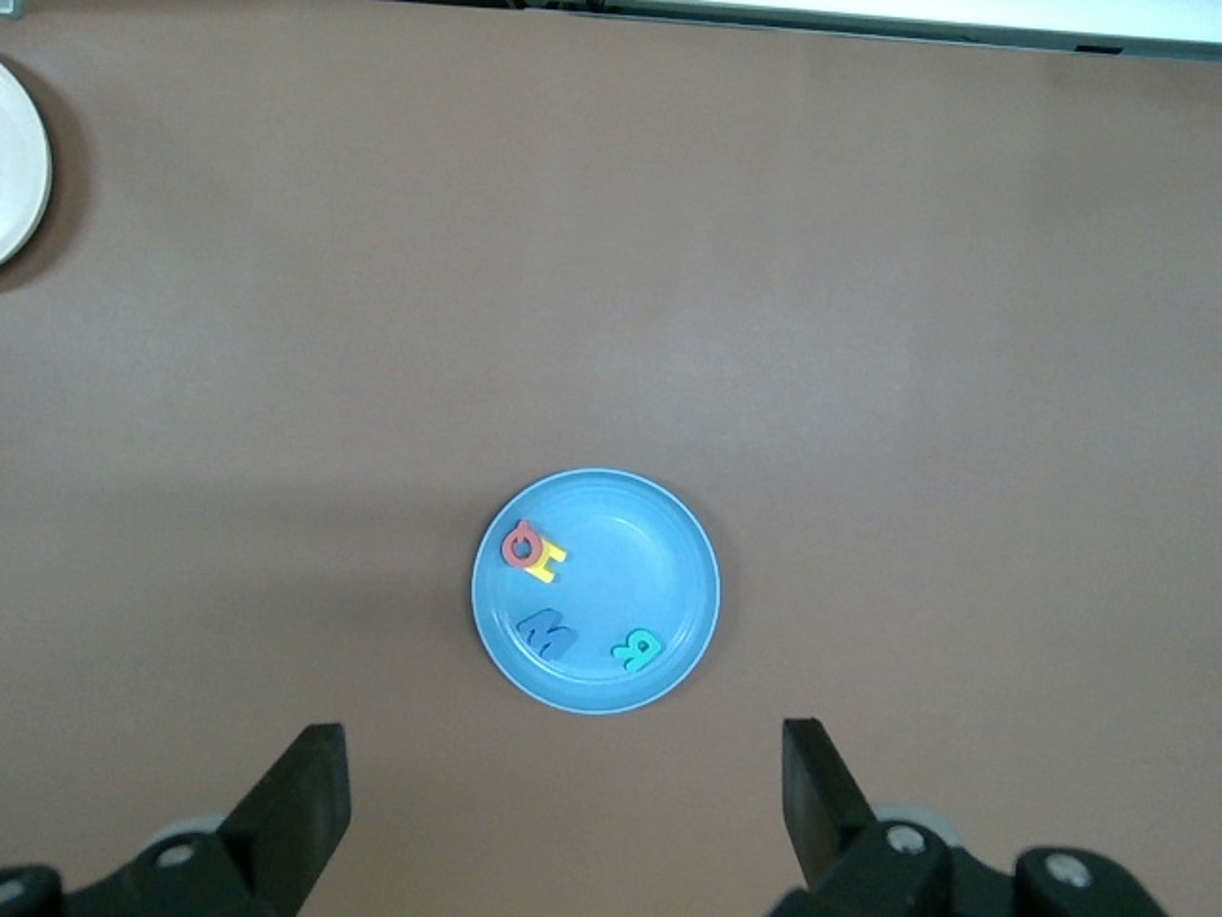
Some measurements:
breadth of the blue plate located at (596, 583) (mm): 197
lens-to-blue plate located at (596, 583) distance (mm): 608
